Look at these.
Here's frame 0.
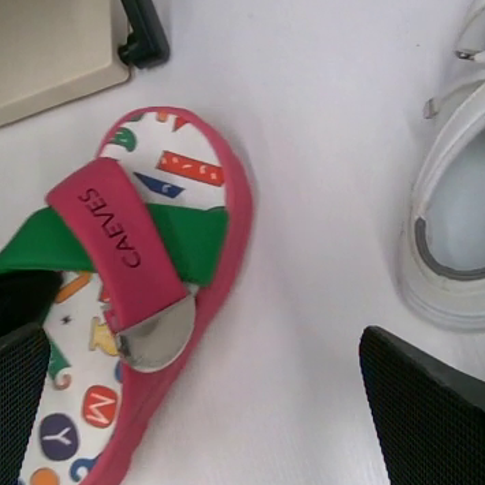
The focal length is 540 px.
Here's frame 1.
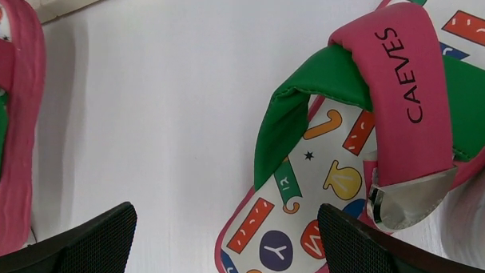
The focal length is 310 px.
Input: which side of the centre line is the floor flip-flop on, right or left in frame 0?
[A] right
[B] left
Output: B
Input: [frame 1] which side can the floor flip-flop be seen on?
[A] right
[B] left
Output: A
